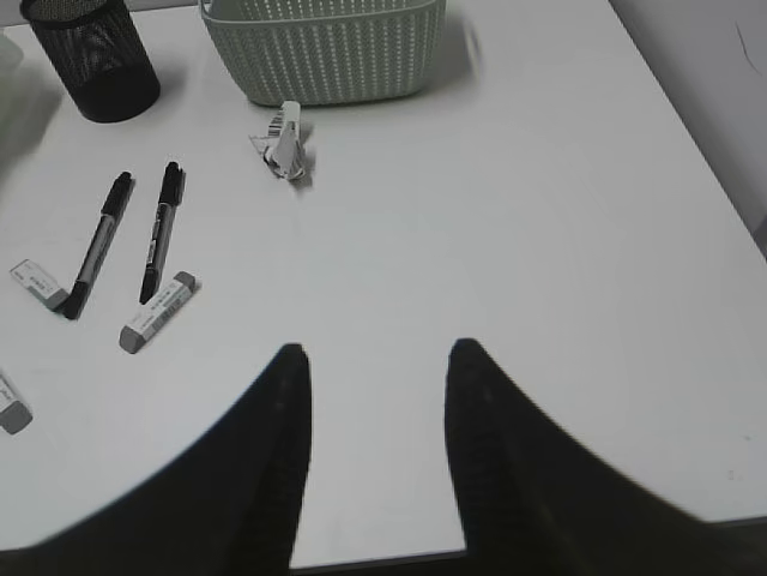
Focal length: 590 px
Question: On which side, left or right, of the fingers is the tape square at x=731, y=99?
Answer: No tape square visible.

